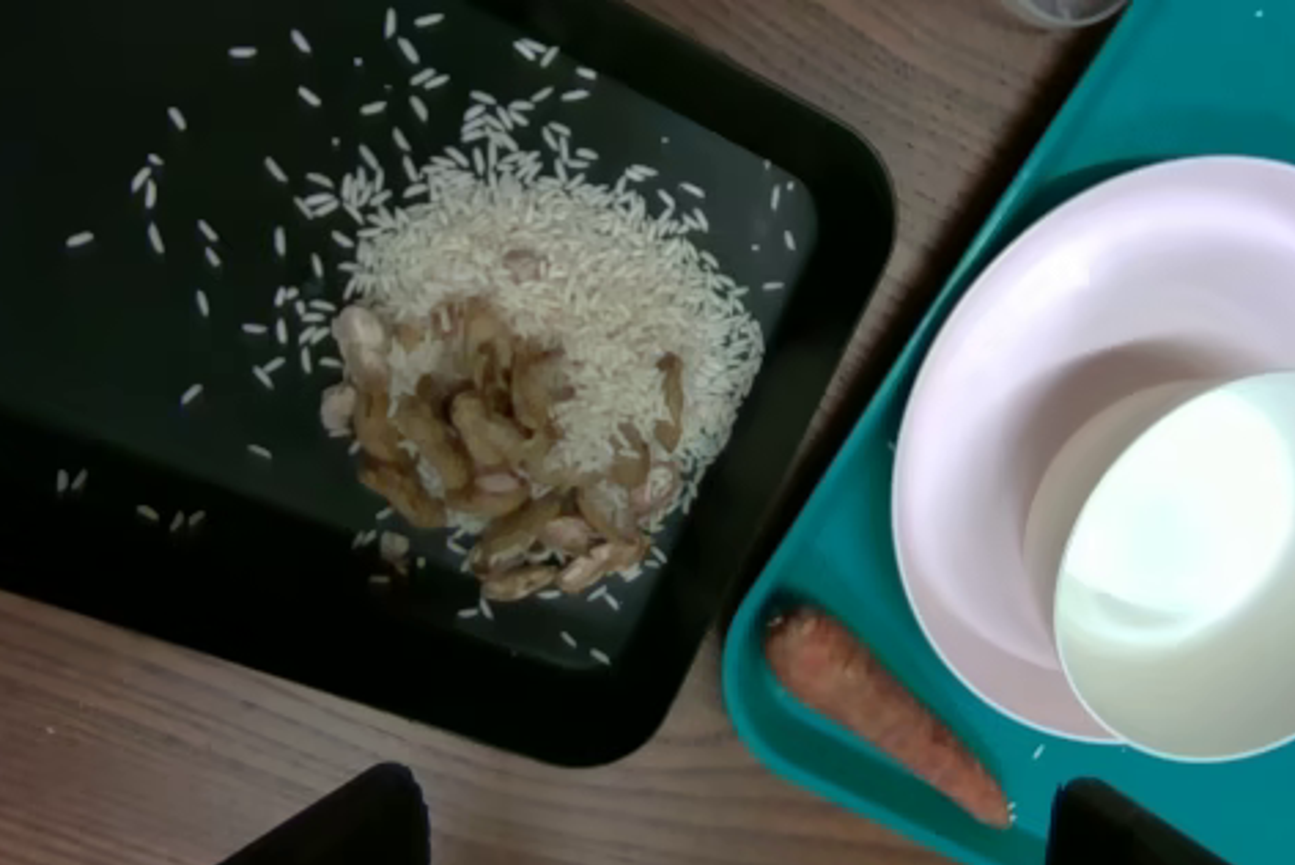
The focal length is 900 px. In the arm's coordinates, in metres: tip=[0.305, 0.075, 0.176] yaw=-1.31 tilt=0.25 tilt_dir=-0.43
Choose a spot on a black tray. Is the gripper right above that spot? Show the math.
Black tray: at (39, 344)
Spot straight below the gripper: (644, 462)
Error right in the image ≈ -0.159 m
Error up in the image ≈ 0.033 m
Image right, in the arm's axes = (cos(yaw), sin(yaw)) = (cos(-1.31), sin(-1.31)) = (0.258, -0.966)
Image up, in the arm's axes = (-sin(yaw), cos(yaw)) = (0.966, 0.258)
Move = error right × image right + error up × image up = -0.159 × (0.258, -0.966) + 0.033 × (0.966, 0.258) = (-0.009, 0.162) m
New position = tip + move = (0.305, 0.075) + (-0.009, 0.162) = (0.296, 0.237) m
Length of the move = √((-0.009)² + 0.162²) = 0.162 m
Lined up (within 0.02 m)? 0.162 ≥ 0.02, so no
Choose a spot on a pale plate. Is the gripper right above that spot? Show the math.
Pale plate: at (1216, 270)
Spot straight below the gripper: (644, 462)
Error right in the image ≈ 0.175 m
Error up in the image ≈ 0.055 m
Image right, in the arm's axes = (cos(yaw), sin(yaw)) = (cos(-1.31), sin(-1.31)) = (0.258, -0.966)
Image up, in the arm's axes = (-sin(yaw), cos(yaw)) = (0.966, 0.258)
Move = error right × image right + error up × image up = 0.175 × (0.258, -0.966) + 0.055 × (0.966, 0.258) = (0.098, -0.155) m
New position = tip + move = (0.305, 0.075) + (0.098, -0.155) = (0.403, -0.080) m
Length of the move = √(0.098² + (-0.155)²) = 0.183 m
Lined up (within 0.02 m)? 0.183 ≥ 0.02, so no
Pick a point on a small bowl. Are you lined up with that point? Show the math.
Small bowl: at (1252, 545)
Spot straight below the gripper: (644, 462)
Error right in the image ≈ 0.201 m
Error up in the image ≈ -0.033 m
Image right, in the arm's axes = (cos(yaw), sin(yaw)) = (cos(-1.31), sin(-1.31)) = (0.258, -0.966)
Image up, in the arm's axes = (-sin(yaw), cos(yaw)) = (0.966, 0.258)
Move = error right × image right + error up × image up = 0.201 × (0.258, -0.966) + (-0.033) × (0.966, 0.258) = (0.020, -0.203) m
New position = tip + move = (0.305, 0.075) + (0.020, -0.203) = (0.325, -0.128) m
Length of the move = √(0.020² + (-0.203)²) = 0.204 m
Lined up (within 0.02 m)? 0.204 ≥ 0.02, so no
